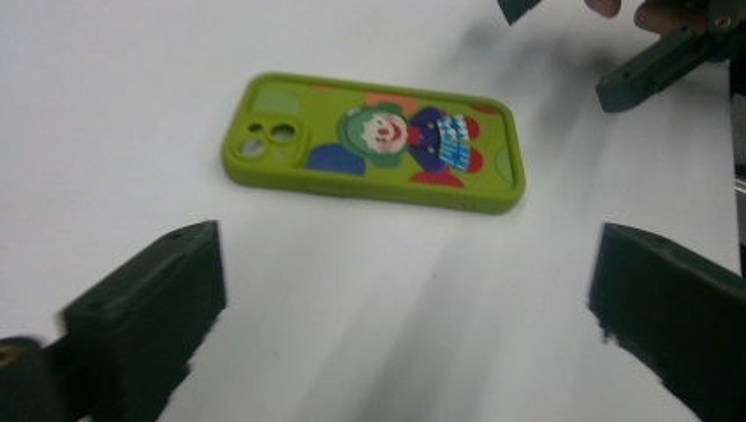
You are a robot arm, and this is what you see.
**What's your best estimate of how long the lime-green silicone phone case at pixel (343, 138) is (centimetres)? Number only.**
15.0

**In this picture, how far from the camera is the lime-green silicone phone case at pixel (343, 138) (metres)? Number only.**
0.198

